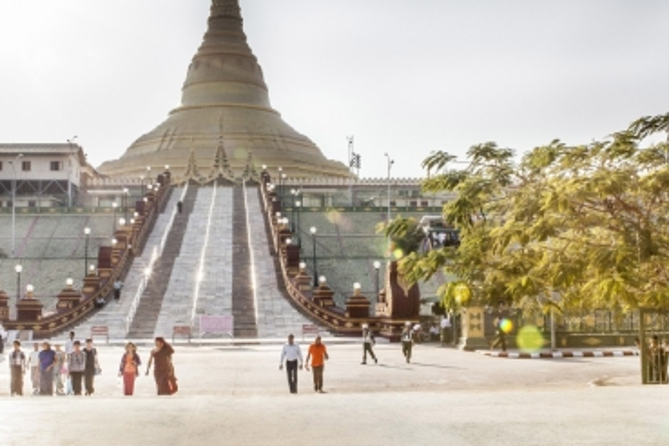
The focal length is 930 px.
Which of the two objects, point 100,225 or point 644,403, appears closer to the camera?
point 644,403

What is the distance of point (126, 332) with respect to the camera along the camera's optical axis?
115 ft

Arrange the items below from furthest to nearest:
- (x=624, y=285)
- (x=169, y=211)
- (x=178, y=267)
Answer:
(x=169, y=211) > (x=178, y=267) > (x=624, y=285)

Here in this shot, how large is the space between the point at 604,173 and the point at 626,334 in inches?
688

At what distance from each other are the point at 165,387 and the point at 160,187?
46.0 meters

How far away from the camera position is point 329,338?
3456 cm

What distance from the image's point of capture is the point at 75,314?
120 feet

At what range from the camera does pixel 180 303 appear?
38.7 meters

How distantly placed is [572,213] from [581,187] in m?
1.29

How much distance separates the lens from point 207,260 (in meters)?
46.1

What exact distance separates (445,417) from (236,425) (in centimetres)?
272

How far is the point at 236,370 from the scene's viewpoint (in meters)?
23.4

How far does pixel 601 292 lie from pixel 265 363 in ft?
35.6

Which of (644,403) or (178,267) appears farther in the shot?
(178,267)

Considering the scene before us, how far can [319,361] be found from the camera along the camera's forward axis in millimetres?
18295

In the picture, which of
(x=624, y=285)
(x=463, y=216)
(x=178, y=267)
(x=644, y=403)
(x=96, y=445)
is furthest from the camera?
(x=178, y=267)

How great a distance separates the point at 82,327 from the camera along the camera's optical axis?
1404 inches

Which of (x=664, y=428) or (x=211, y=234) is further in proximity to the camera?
(x=211, y=234)

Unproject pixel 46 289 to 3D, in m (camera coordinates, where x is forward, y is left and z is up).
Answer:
(48.50, 15.23, -3.51)

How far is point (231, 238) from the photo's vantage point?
51.2m

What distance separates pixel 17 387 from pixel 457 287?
404 inches

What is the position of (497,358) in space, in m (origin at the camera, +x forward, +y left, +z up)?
(28.13, -4.85, -4.02)

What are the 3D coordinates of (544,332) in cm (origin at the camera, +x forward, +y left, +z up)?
(3198, -709, -370)
